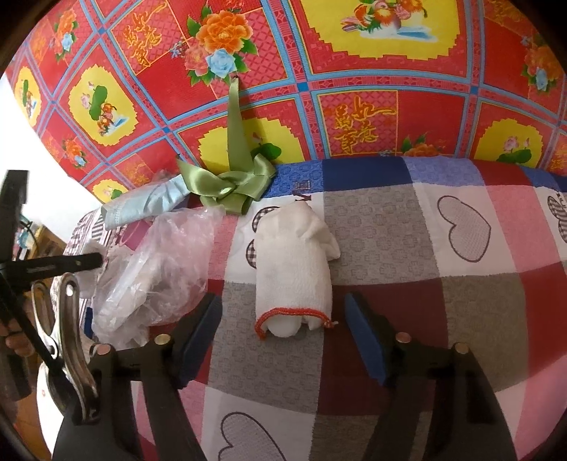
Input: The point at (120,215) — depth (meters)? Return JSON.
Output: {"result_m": 0.167}
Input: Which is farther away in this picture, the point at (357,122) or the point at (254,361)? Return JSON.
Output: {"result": "point at (357,122)"}
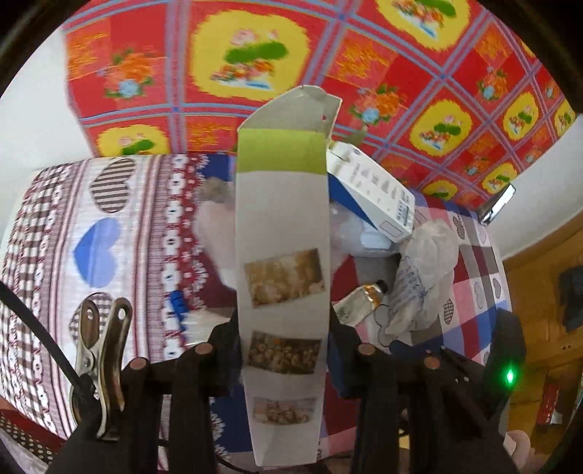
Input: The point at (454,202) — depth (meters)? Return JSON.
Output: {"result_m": 0.429}
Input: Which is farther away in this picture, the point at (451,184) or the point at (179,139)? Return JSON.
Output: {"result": "point at (451,184)"}
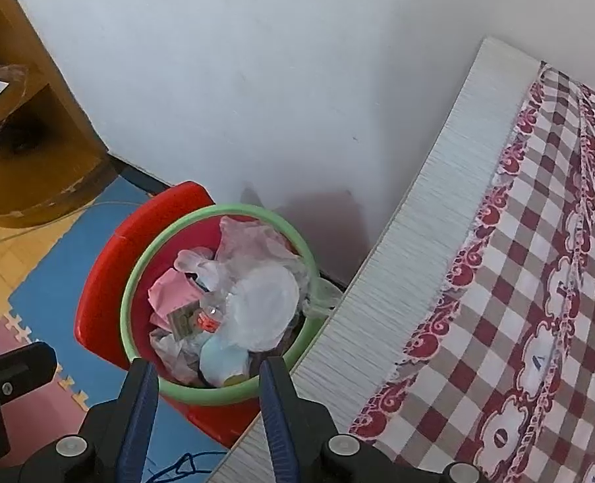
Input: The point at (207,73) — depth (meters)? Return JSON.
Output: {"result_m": 0.536}
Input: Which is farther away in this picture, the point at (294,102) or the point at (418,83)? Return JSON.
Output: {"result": "point at (294,102)"}
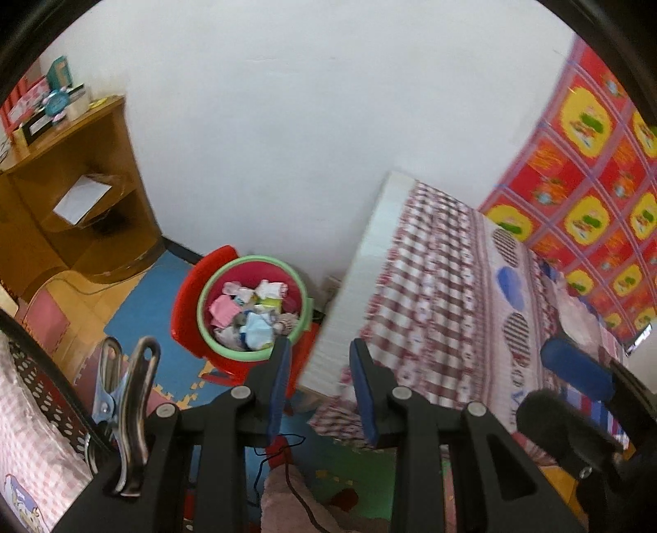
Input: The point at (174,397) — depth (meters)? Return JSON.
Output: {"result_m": 0.787}
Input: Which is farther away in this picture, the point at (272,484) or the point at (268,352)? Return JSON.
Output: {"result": "point at (272,484)"}
